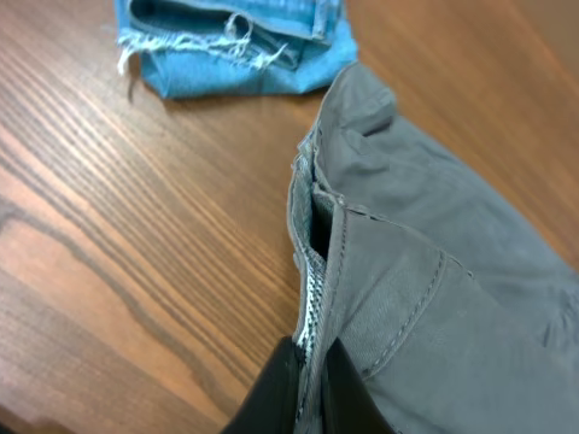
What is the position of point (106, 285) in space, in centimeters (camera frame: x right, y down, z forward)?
(-15.3, 5.7, 33.8)

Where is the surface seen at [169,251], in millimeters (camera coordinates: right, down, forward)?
(-106, 31, 356)

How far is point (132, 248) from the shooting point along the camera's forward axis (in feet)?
1.14

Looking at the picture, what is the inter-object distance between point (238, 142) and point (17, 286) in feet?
0.72

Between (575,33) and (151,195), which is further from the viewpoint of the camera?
(575,33)

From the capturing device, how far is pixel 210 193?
1.222 ft

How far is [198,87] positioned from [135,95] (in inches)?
2.39

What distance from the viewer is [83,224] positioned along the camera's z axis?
0.34 m

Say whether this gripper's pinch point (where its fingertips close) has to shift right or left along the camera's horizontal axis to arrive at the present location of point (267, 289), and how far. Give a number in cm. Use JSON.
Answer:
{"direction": "left", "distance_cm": 2.6}

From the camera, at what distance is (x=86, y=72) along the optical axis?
353 mm

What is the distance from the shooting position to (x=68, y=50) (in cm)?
35.0

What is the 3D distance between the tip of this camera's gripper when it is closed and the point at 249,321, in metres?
0.28

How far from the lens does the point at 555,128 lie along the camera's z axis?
1.724 ft

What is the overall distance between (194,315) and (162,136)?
165mm

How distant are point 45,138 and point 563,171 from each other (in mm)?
615

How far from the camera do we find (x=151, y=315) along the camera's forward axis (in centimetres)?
34.5

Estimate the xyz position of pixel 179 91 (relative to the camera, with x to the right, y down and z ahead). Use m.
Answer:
(-0.095, -0.109, 0.346)

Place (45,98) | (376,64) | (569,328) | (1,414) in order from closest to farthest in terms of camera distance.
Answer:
(1,414)
(45,98)
(376,64)
(569,328)

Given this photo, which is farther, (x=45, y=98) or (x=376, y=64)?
(x=376, y=64)

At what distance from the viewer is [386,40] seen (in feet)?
1.49

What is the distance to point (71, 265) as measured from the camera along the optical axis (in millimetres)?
333

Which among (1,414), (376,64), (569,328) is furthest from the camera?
(569,328)

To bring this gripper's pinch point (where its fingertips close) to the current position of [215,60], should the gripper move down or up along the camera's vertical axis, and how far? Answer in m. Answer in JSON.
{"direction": "up", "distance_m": 0.173}

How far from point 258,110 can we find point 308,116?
0.173 feet

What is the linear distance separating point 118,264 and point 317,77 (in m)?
0.26

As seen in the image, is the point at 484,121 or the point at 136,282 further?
the point at 484,121

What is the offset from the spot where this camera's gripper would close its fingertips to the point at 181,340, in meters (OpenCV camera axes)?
(-0.100, 0.075, 0.255)
